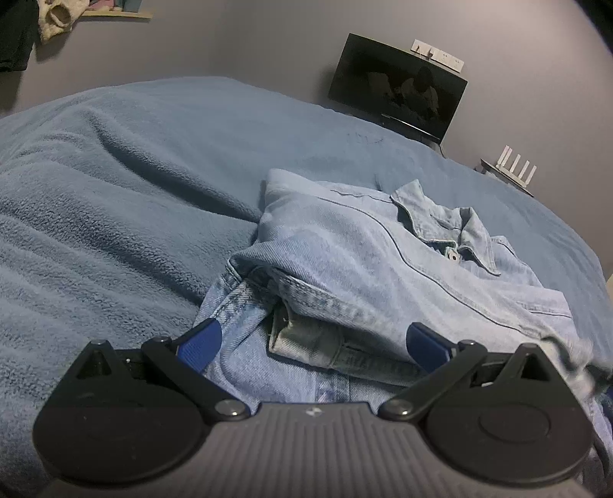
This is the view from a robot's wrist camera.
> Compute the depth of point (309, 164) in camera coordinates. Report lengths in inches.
17.6 inches.
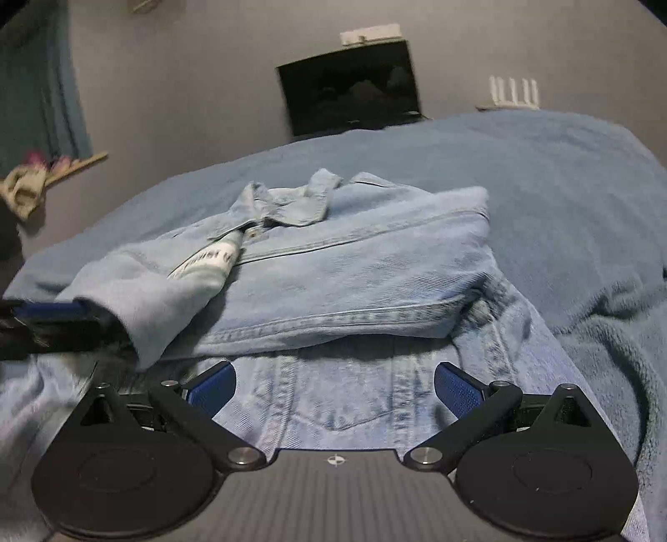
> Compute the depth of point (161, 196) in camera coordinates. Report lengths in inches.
33.1 inches.
